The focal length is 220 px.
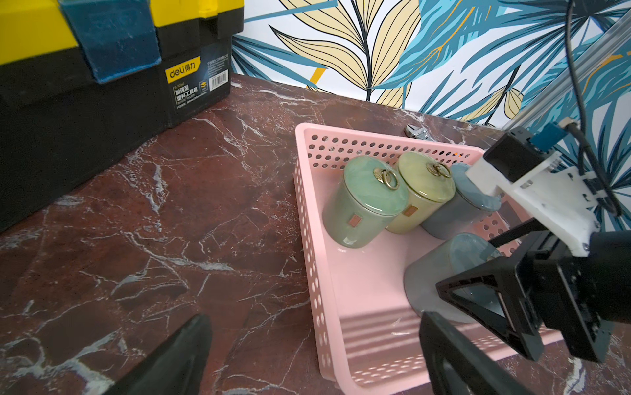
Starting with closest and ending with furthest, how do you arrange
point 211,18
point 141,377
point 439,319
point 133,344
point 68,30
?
point 141,377, point 439,319, point 68,30, point 133,344, point 211,18

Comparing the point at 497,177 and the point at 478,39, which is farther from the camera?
the point at 478,39

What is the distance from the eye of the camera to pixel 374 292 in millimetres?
271

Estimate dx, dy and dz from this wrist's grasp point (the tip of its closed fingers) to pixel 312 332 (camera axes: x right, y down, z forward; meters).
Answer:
(-0.003, 0.081, 0.133)

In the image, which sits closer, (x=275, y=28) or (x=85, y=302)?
(x=85, y=302)

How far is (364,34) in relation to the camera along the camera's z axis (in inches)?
17.90

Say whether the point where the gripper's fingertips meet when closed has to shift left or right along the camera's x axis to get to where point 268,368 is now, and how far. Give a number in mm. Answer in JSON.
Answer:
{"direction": "left", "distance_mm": 43}

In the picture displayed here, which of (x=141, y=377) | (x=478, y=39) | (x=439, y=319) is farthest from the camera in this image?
(x=478, y=39)

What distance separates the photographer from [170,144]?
30.3 centimetres

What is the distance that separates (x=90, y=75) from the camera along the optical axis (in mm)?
185

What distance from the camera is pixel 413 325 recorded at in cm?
26.2

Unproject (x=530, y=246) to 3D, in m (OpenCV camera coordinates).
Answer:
(0.167, 0.036, 0.171)

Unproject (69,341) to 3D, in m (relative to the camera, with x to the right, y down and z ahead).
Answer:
(-0.195, 0.108, 0.175)

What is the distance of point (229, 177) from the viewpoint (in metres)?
0.302

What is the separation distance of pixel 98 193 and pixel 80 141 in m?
0.055

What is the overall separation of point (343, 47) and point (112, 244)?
19.47 inches

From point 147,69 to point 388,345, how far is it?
0.382 metres

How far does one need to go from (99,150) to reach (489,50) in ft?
2.513

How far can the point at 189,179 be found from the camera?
0.283 m

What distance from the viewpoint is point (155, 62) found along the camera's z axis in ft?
0.745

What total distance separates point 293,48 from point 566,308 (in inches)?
20.06

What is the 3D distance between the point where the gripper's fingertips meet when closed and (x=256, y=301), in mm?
156

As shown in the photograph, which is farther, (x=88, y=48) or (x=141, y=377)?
(x=88, y=48)

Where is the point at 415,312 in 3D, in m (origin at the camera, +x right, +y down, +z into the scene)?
(0.124, 0.133, 0.271)

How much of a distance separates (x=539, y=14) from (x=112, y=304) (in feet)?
2.849

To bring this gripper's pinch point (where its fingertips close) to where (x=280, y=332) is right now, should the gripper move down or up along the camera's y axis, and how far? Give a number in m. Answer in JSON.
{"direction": "down", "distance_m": 0.076}

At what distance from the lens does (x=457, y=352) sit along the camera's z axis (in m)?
0.072
